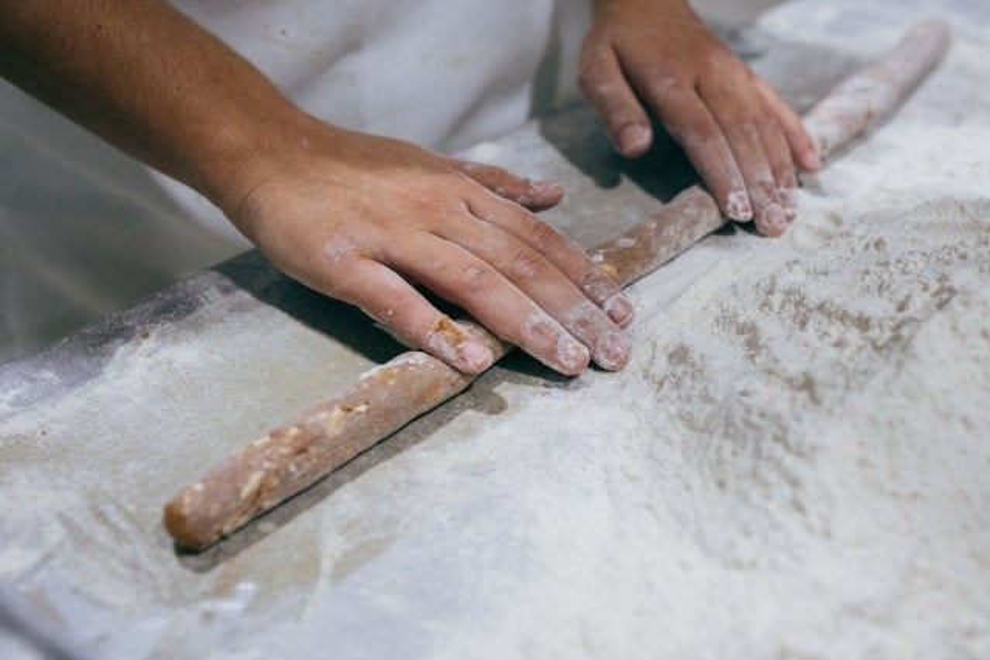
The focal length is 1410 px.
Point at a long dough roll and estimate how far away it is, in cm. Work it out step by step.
Location: (437, 381)
Edges: (171, 530), (945, 47)
Size in the image = √((945 - 171)² + (530 - 47)²) = 912 px
True size ≈ 43.0 cm
Depth = focal length · true size / size in the image = 1410 · 43.0 / 912 = 66.5 cm
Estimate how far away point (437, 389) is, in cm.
67.7
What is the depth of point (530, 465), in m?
0.657
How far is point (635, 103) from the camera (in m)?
0.876
